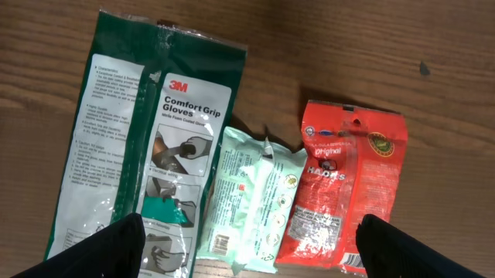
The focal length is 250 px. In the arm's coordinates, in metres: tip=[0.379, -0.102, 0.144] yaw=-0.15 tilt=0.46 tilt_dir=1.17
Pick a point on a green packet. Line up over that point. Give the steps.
Green packet: at (260, 168)
Spot straight below the gripper: (230, 175)
Error right in the picture ~ 0.027 m
Error up in the picture ~ 0.006 m
Picture right, in the arm's axes = (cos(yaw), sin(yaw)) = (cos(-0.15), sin(-0.15)) = (0.989, -0.149)
Picture up, in the arm's axes = (-sin(yaw), cos(yaw)) = (0.149, 0.989)
Move = error right * picture right + error up * picture up = 0.027 * (0.989, -0.149) + 0.006 * (0.149, 0.989) = (0.028, 0.002) m
Target = tip + move = (0.379, -0.102) + (0.028, 0.002) = (0.407, -0.100) m
Distance to move = sqrt(0.028**2 + 0.002**2) = 0.028 m
Lined up already (within 0.02 m)? 0.028 >= 0.02, so no
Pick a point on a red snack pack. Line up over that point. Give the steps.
Red snack pack: at (354, 136)
Spot straight below the gripper: (230, 175)
Error right in the picture ~ 0.115 m
Error up in the picture ~ 0.037 m
Picture right, in the arm's axes = (cos(yaw), sin(yaw)) = (cos(-0.15), sin(-0.15)) = (0.989, -0.149)
Picture up, in the arm's axes = (-sin(yaw), cos(yaw)) = (0.149, 0.989)
Move = error right * picture right + error up * picture up = 0.115 * (0.989, -0.149) + 0.037 * (0.149, 0.989) = (0.119, 0.019) m
Target = tip + move = (0.379, -0.102) + (0.119, 0.019) = (0.498, -0.083) m
Distance to move = sqrt(0.119**2 + 0.019**2) = 0.121 m
Lined up already (within 0.02 m)? 0.121 >= 0.02, so no
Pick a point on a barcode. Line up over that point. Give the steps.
Barcode: at (220, 243)
Spot straight below the gripper: (230, 175)
Error right in the picture ~ -0.008 m
Error up in the picture ~ -0.063 m
Picture right, in the arm's axes = (cos(yaw), sin(yaw)) = (cos(-0.15), sin(-0.15)) = (0.989, -0.149)
Picture up, in the arm's axes = (-sin(yaw), cos(yaw)) = (0.149, 0.989)
Move = error right * picture right + error up * picture up = -0.008 * (0.989, -0.149) + (-0.063) * (0.149, 0.989) = (-0.017, -0.061) m
Target = tip + move = (0.379, -0.102) + (-0.017, -0.061) = (0.362, -0.163) m
Distance to move = sqrt((-0.017)**2 + (-0.061)**2) = 0.063 m
Lined up already (within 0.02 m)? 0.063 >= 0.02, so no
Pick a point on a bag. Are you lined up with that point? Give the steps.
Bag: at (164, 72)
Spot straight below the gripper: (230, 175)
Error right in the picture ~ -0.060 m
Error up in the picture ~ 0.093 m
Picture right, in the arm's axes = (cos(yaw), sin(yaw)) = (cos(-0.15), sin(-0.15)) = (0.989, -0.149)
Picture up, in the arm's axes = (-sin(yaw), cos(yaw)) = (0.149, 0.989)
Move = error right * picture right + error up * picture up = -0.060 * (0.989, -0.149) + 0.093 * (0.149, 0.989) = (-0.045, 0.101) m
Target = tip + move = (0.379, -0.102) + (-0.045, 0.101) = (0.334, -0.001) m
Distance to move = sqrt((-0.045)**2 + 0.101**2) = 0.111 m
Lined up (within 0.02 m)? 0.111 >= 0.02, so no
